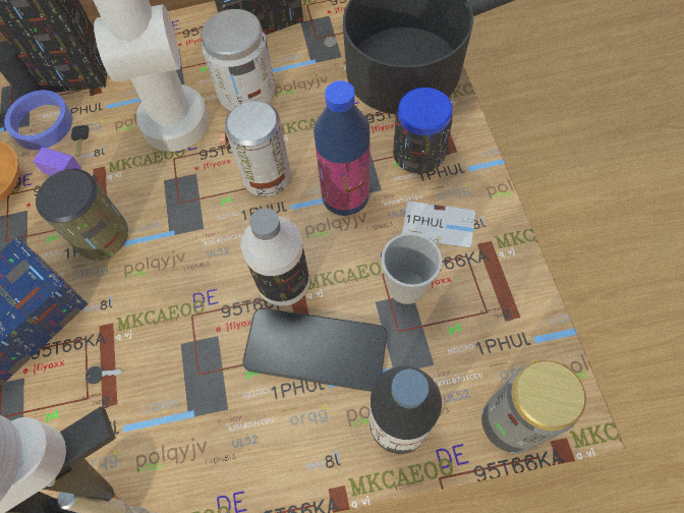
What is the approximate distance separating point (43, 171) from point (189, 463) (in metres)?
0.464

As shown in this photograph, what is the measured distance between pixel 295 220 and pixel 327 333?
16.3 centimetres

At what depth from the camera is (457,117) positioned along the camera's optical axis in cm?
82.0

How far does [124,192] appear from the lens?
0.787 metres

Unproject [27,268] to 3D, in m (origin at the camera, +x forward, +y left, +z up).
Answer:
(0.667, 0.372, -0.014)

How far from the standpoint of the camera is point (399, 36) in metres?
0.883

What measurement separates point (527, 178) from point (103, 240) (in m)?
1.333

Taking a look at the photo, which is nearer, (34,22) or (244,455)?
(244,455)

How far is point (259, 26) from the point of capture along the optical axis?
0.748 m

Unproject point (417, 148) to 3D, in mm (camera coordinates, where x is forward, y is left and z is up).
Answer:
(726, -93, 133)

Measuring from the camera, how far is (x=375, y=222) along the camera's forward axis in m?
0.754

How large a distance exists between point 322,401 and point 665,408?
1130 mm

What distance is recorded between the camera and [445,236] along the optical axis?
741 millimetres

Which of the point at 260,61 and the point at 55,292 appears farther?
the point at 260,61

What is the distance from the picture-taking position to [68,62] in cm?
81.8

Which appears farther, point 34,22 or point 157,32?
point 34,22

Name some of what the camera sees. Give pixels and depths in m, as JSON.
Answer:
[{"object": "phone", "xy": [316, 348], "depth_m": 0.676}, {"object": "bottle", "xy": [403, 408], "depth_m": 0.499}, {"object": "pot", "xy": [407, 44], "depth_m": 0.876}]

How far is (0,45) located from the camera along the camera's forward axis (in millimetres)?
805
